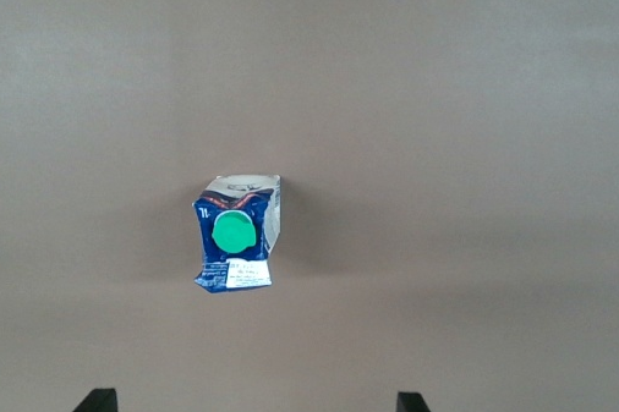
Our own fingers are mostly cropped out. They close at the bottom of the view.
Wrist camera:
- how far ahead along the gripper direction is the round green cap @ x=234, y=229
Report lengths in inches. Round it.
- Still 8 in.
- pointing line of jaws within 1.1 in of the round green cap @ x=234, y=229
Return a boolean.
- false
